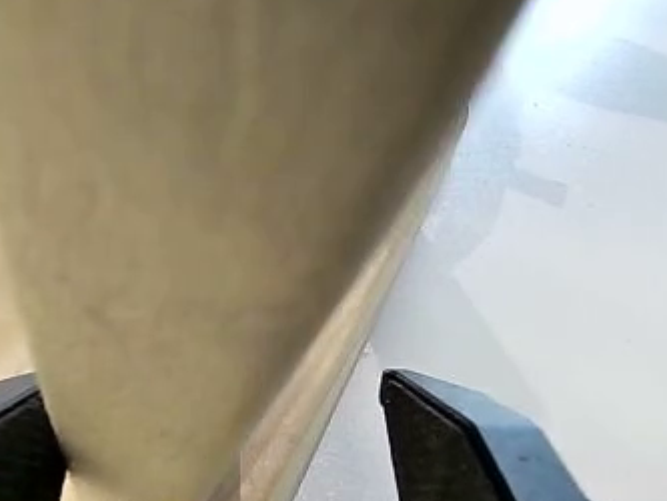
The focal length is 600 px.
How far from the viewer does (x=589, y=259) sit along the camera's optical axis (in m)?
0.258

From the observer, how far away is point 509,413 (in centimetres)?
7.6

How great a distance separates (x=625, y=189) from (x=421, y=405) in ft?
0.807

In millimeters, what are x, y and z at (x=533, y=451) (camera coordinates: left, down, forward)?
(-22, 22, 69)

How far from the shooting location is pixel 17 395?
72 mm

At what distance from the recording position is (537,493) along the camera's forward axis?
63 millimetres

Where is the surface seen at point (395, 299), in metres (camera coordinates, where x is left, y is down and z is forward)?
(-0.022, 0.018, 0.224)

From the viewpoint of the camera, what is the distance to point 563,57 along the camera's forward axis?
0.372 metres

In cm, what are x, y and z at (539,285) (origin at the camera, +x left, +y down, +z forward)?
(-7.7, 1.4, 24.3)

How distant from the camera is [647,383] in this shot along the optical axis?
0.217 m

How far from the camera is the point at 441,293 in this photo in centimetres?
23.2

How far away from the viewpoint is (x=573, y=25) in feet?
1.311

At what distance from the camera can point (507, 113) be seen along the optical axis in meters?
0.326
